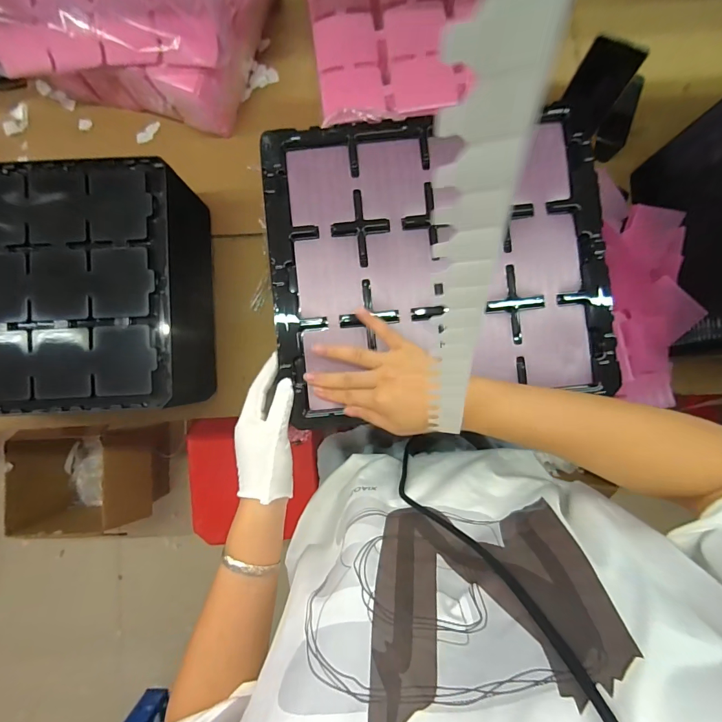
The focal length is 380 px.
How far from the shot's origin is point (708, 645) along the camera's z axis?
195 millimetres

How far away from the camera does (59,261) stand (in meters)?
0.528

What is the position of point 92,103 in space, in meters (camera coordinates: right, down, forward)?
(-0.513, -0.492, 0.726)

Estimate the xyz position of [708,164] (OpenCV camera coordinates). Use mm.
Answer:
(528, -299, 579)

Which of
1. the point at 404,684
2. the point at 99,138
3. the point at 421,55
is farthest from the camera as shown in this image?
the point at 99,138

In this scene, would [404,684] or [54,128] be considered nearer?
[404,684]

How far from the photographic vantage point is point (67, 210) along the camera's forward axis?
0.527 m

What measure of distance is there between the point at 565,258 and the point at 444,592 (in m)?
0.371

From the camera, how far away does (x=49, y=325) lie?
53.0cm

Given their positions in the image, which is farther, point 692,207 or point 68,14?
point 692,207

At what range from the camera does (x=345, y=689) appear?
0.688 feet

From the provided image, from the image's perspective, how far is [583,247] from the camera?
0.431 metres

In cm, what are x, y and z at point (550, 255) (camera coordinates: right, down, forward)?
(21.6, -12.1, 43.4)

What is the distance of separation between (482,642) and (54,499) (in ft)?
5.152

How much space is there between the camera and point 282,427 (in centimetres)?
39.3

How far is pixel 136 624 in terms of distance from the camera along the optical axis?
58.78 inches

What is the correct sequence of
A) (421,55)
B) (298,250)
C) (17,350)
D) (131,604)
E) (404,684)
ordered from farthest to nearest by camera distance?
(131,604) > (421,55) > (17,350) > (298,250) > (404,684)

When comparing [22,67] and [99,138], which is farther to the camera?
[99,138]

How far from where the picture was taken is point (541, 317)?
43.1cm

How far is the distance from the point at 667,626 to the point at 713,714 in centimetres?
3.7

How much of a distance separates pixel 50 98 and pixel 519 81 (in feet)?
2.775

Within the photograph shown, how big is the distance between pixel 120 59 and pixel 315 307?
51.9 centimetres

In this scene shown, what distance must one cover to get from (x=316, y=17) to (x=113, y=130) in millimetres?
434
